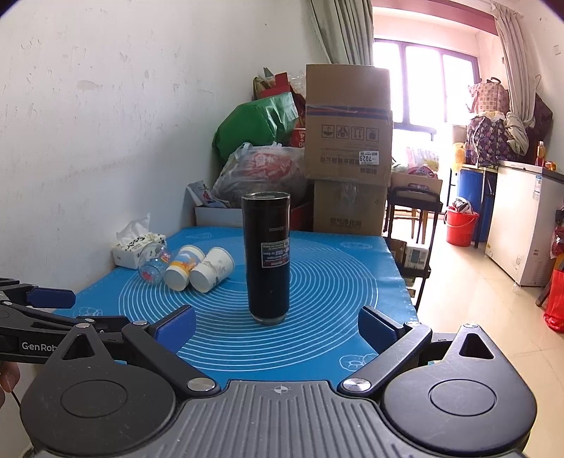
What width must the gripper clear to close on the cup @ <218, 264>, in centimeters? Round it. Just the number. 5
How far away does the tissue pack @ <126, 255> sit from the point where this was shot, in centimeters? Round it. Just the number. 57
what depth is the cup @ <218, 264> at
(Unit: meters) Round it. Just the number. 0.50
